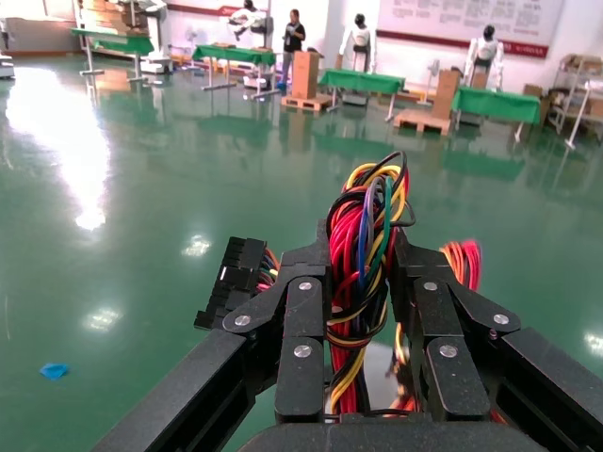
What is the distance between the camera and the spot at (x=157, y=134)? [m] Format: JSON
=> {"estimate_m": 4.4}
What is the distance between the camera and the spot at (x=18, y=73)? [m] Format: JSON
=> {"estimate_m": 6.3}
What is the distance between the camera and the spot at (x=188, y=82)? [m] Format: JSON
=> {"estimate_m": 7.5}
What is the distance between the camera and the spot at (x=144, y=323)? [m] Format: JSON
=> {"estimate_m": 1.8}
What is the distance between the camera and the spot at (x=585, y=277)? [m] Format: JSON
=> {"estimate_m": 2.6}
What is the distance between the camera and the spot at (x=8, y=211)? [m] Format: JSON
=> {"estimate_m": 2.5}
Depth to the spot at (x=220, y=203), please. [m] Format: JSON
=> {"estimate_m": 3.0}
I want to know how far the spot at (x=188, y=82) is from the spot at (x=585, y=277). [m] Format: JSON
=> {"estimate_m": 7.0}
